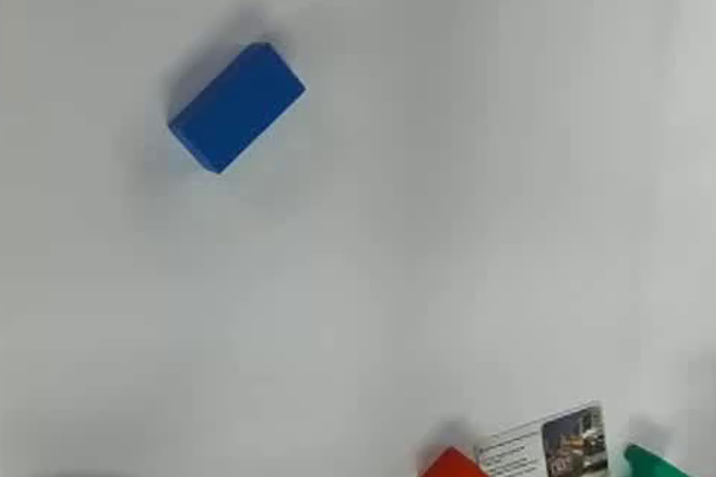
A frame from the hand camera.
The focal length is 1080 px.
Operator: Verify: width of the blue block > 19 mm? Write 1 for yes and 0 for no.
Robot: 1
Operator: Depth of the blue block from the viewer in mm?
Robot: 529
Operator: Okay, and how long is the blue block in mm?
Robot: 63
